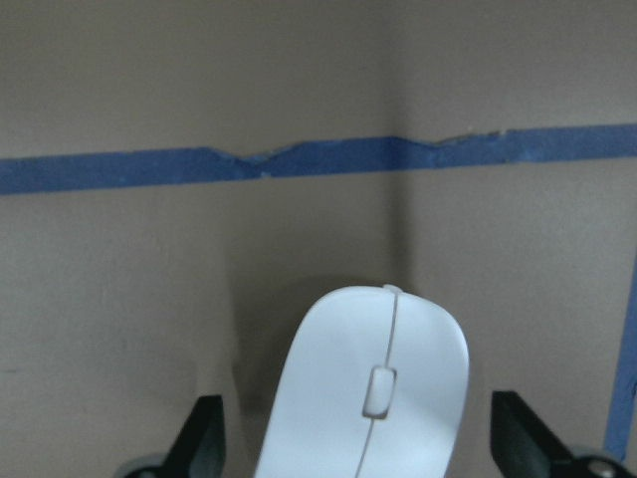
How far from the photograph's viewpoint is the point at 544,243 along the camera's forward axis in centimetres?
14.6

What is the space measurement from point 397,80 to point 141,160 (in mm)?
75

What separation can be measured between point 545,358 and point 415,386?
0.056 metres

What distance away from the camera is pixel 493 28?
0.126 metres

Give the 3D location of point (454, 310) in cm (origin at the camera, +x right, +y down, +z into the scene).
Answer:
(4.2, 2.4, 15.0)

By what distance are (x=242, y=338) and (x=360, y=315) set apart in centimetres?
4.1

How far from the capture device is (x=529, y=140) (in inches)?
5.33

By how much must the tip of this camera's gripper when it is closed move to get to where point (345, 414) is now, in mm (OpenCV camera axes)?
(-5, -9, -27)

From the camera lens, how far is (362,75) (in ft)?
0.414

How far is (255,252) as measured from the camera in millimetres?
139

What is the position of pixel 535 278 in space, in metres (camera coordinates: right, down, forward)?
(0.068, 0.014, 0.149)

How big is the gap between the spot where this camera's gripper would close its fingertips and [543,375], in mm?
67

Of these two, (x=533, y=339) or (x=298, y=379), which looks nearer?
(x=298, y=379)

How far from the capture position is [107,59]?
12.0cm

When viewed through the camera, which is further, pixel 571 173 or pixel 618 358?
pixel 618 358

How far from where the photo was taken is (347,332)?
5.15 inches

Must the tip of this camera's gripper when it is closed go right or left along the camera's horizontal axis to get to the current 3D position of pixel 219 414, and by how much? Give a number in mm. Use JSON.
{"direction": "left", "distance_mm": 43}

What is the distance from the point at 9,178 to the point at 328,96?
0.299 feet

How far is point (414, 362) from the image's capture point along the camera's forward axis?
5.24 inches

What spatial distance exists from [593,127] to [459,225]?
48 millimetres

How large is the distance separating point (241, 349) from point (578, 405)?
12.3 centimetres

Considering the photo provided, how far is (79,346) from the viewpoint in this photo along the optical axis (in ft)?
0.468

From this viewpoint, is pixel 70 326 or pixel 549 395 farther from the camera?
pixel 549 395

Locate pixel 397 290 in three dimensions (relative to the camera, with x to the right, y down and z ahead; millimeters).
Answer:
(22, 16, 138)
